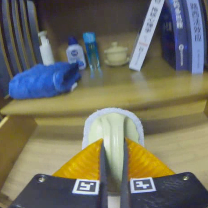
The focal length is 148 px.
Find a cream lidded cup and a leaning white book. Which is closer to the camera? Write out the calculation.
Cream lidded cup: at (116, 53), depth ≈ 45.3 cm
Leaning white book: at (146, 32), depth ≈ 36.6 cm
Comparison: 36.6 < 45.3
Closer to the camera: leaning white book
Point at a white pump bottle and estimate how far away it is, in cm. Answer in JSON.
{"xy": [45, 47], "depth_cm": 45.7}
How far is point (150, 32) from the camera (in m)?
0.364
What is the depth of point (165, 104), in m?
0.253
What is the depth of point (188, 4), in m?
0.265
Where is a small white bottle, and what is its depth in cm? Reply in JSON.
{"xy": [76, 52], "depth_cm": 48.5}
